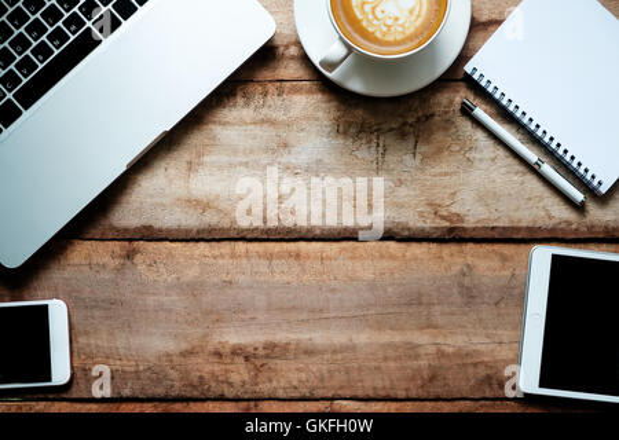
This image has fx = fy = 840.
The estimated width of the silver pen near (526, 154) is 0.010 metres.
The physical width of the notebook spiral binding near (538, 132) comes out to 0.011 metres.
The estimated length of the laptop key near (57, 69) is 0.087 metres.
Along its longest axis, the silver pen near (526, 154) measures 0.148 metres.
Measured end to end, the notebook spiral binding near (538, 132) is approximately 0.164 metres.
